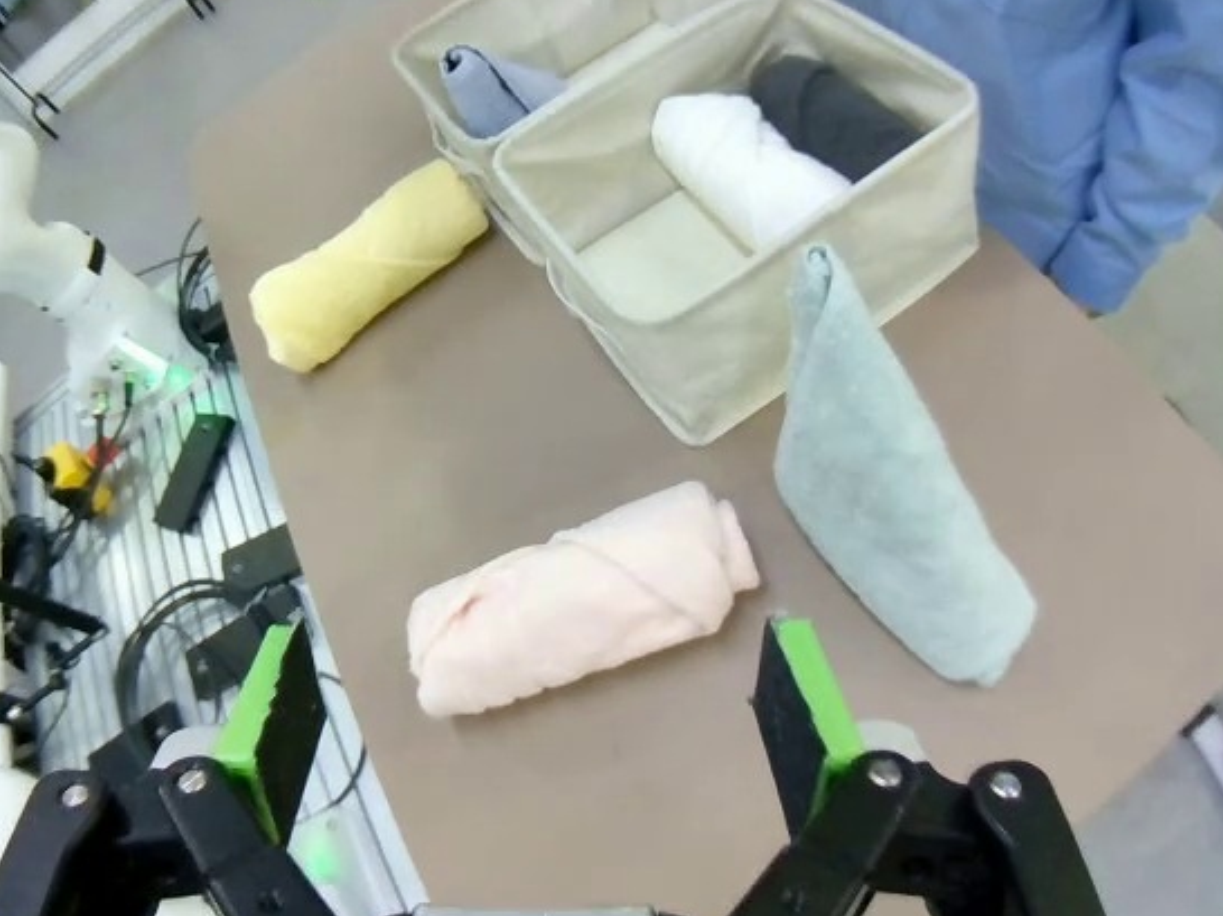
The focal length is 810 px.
In OpenGL-style texture coordinates with v = 0 at the bottom of the image, which has the greater v, the pink roll at [641, 581] or the yellow roll at [319, 298]?
the yellow roll
To give the yellow roll at [319, 298] more sideways clearance from the pink roll at [641, 581], which way should the yellow roll at [319, 298] be slid in the image, right or left?
left
Which side of the yellow roll at [319, 298], right or left from the camera's view, can a gripper come in from sideways with no risk of bumping the pink roll at [641, 581]?
left
Sorting the yellow roll at [319, 298] and the pink roll at [641, 581] by pixel row counted from the top, largest first, which ends up first in the list: the yellow roll at [319, 298] or the pink roll at [641, 581]?
the pink roll
